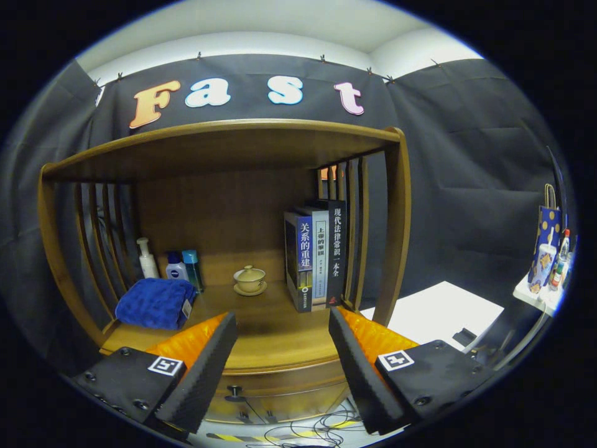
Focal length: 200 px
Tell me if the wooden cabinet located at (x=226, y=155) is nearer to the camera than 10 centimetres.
no

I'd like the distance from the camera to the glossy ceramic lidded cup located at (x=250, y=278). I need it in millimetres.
approx. 489 millimetres

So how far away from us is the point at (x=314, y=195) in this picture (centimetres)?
approx. 60.2 centimetres

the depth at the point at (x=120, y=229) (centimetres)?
approx. 37.0 centimetres

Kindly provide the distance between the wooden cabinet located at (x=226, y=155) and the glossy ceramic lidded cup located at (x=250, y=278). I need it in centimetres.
approx. 34.3 centimetres

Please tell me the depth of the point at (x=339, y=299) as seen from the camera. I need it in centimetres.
approx. 44.2 centimetres

